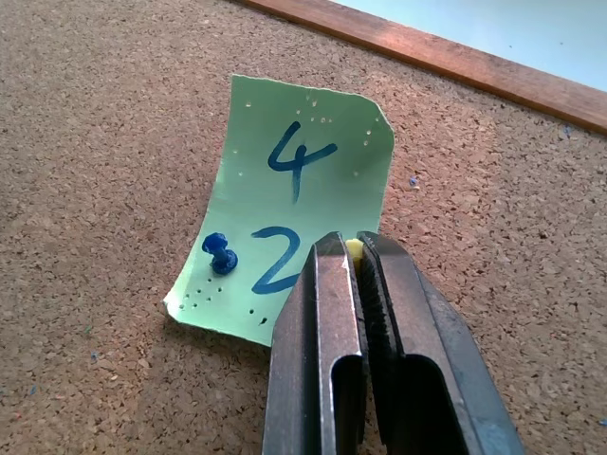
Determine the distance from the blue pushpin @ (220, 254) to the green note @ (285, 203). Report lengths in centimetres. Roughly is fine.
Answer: 3 cm.
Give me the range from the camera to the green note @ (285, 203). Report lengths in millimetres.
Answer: 116 mm.
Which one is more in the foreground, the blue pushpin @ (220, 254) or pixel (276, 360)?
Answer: Pixel (276, 360).
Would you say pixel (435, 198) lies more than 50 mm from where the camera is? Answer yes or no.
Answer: Yes.
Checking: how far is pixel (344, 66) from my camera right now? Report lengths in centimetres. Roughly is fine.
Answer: 14 cm.
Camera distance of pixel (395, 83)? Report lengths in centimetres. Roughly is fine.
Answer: 14 cm.
